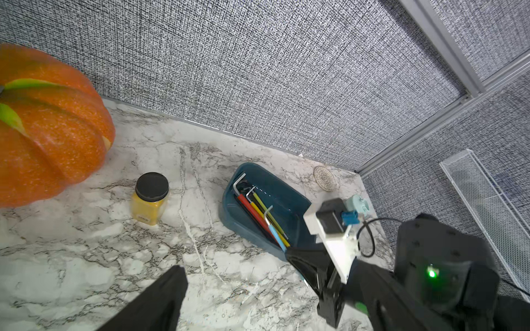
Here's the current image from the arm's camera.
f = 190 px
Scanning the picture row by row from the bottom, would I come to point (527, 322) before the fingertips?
Yes.

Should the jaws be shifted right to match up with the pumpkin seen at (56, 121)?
No.

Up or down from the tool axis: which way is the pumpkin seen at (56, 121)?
Move the gripper up.

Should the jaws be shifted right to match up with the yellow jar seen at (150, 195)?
No.

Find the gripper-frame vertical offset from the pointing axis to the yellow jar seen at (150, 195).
You'd move 6.8 cm down.

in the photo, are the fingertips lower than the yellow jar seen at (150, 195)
Yes.

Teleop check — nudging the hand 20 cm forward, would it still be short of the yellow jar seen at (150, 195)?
No.

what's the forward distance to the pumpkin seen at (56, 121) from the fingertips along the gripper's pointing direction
Close to 17.2 cm.

